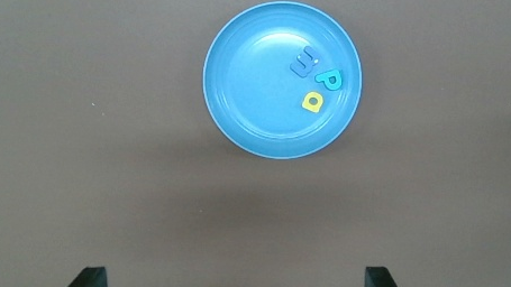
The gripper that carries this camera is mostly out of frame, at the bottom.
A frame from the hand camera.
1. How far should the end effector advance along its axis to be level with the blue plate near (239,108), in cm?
40.2 cm
